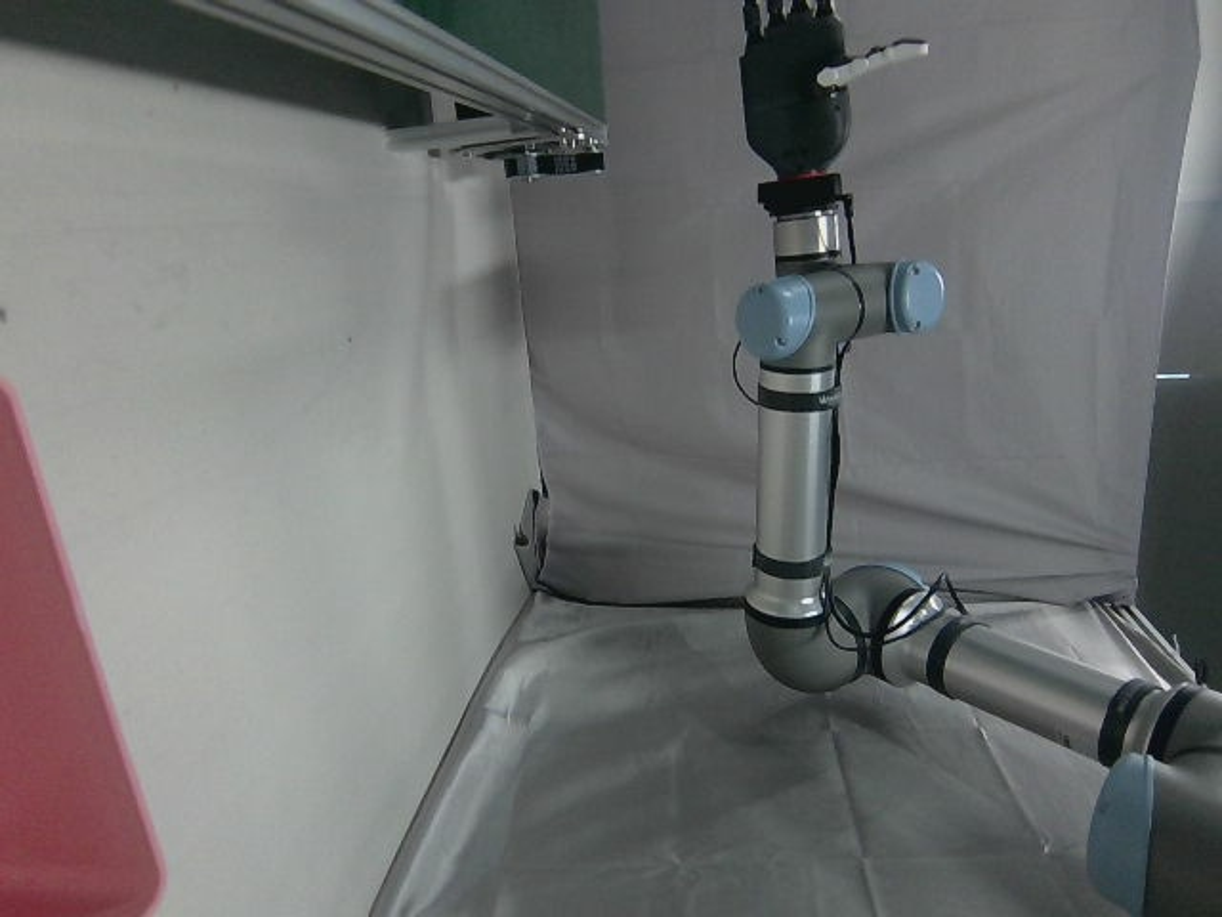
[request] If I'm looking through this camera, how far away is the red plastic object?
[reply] Maybe 14.7 inches.
